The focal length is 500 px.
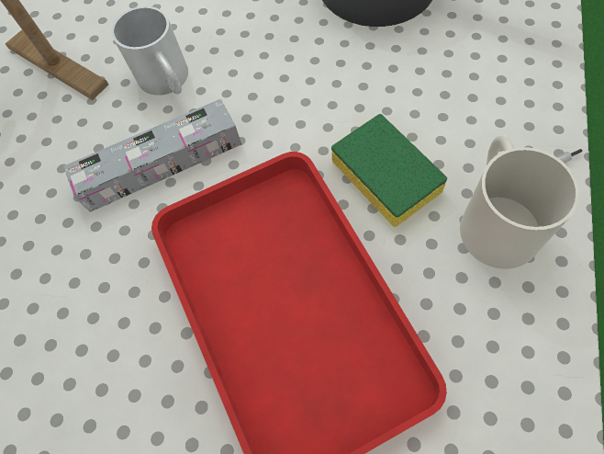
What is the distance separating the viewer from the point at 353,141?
1.827ft

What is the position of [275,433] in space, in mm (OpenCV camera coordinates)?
(-24, 191, 456)

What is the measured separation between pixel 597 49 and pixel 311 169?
1537 mm

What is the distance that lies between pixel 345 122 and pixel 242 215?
17.1cm

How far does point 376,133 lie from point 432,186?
0.089 metres

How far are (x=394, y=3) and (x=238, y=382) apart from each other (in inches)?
19.40

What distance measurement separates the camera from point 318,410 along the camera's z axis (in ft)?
1.513

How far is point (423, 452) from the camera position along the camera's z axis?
44.0 cm

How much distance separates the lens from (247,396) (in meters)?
0.472

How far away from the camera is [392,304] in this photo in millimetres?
473

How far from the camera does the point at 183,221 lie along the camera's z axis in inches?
22.05

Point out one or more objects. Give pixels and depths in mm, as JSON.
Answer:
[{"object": "box", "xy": [151, 155], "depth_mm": 559}, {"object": "mug", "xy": [152, 55], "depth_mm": 589}, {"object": "tray", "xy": [295, 323], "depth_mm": 499}]

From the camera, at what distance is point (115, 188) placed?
56.5cm

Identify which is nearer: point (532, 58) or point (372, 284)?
point (372, 284)

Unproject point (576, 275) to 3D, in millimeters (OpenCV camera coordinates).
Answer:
(283, 50, 500)

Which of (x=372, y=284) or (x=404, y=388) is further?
(x=372, y=284)

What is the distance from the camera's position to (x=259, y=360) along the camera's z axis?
48.6cm
